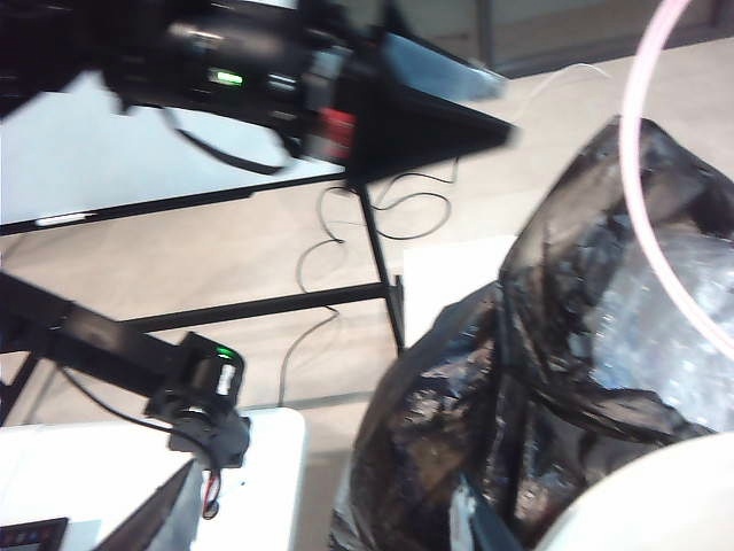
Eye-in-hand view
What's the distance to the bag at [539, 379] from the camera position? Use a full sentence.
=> Relative to the camera, the bag at [539, 379] sits at a depth of 12.0 in.
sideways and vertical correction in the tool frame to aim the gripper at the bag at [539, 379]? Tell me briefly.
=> Go 4.0 in to the right and 5.1 in down.
